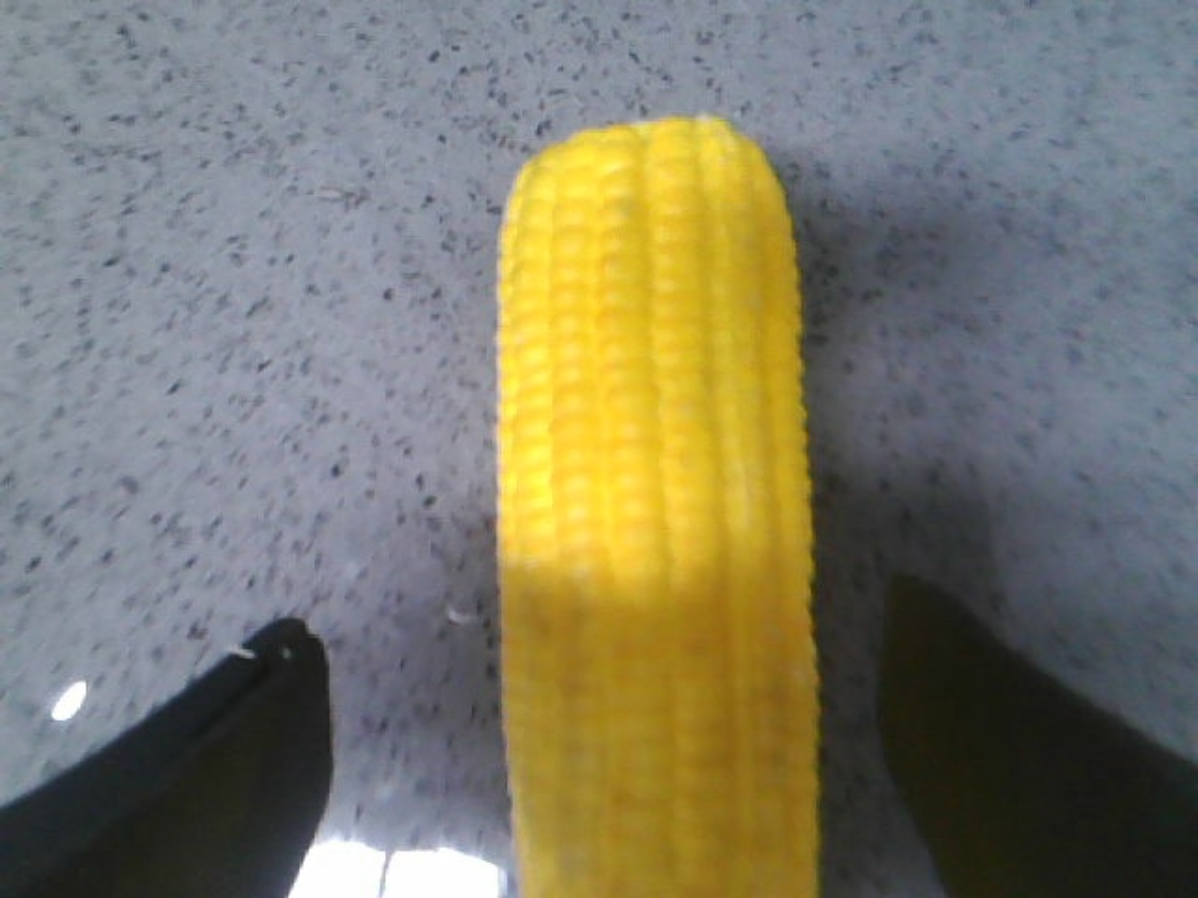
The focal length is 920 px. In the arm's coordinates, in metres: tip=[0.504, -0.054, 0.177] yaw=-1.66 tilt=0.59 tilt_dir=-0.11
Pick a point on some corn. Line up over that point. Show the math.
Corn: pixel (657, 507)
Spot straight below the gripper: (615, 677)
Offset right in the picture ≈ 0.007 m
Offset up in the picture ≈ 0.024 m
Picture right, in the arm's axes = (cos(yaw), sin(yaw)) = (cos(-1.66), sin(-1.66)) = (-0.089, -0.996)
Picture up, in the arm's axes = (-sin(yaw), cos(yaw)) = (0.996, -0.089)
Move = offset right * picture right + offset up * picture up = 0.007 * (-0.089, -0.996) + 0.024 * (0.996, -0.089) = (0.023, -0.009) m
Target = tip + move = (0.504, -0.054) + (0.023, -0.009) = (0.527, -0.063) m
Distance to move = sqrt(0.023^2 + (-0.009)^2) = 0.025 m
Lined up before moving (within 0.02 m)? 0.025 >= 0.02, so no
